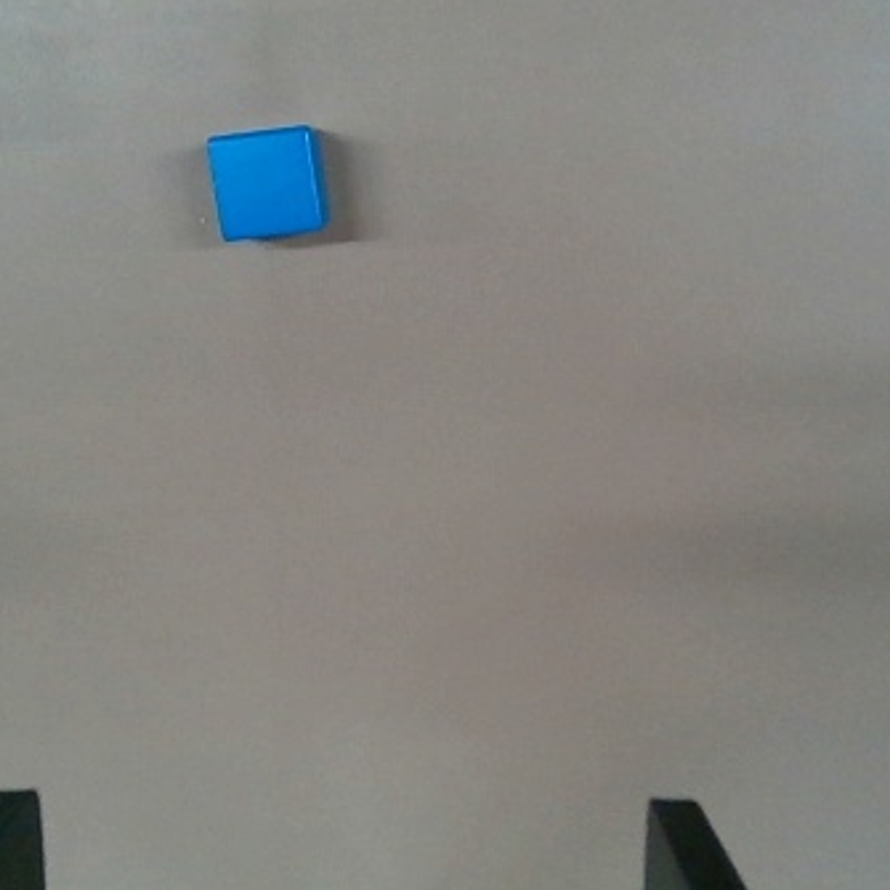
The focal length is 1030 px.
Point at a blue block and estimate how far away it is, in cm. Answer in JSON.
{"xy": [267, 171], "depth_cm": 49.4}
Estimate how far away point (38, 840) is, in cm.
15.2
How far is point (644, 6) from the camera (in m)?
0.51
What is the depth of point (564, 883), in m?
0.66
